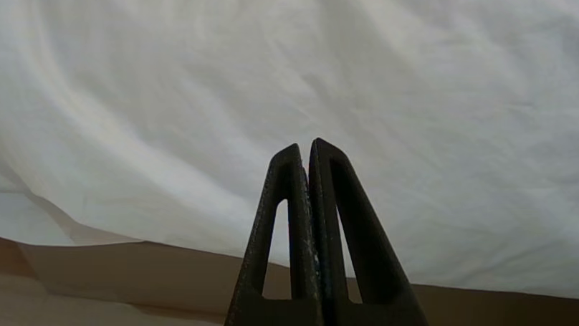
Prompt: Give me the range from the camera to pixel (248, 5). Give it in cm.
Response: I'd estimate 38.5 cm.

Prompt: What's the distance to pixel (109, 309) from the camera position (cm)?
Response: Roughly 79.8 cm from the viewpoint.

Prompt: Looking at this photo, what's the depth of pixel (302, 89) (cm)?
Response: The depth is 38.8 cm.

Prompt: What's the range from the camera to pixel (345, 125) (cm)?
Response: 38.2 cm, roughly.

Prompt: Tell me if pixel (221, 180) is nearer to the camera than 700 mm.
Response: Yes

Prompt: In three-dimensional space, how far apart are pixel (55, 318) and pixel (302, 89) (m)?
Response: It's about 0.674 m.

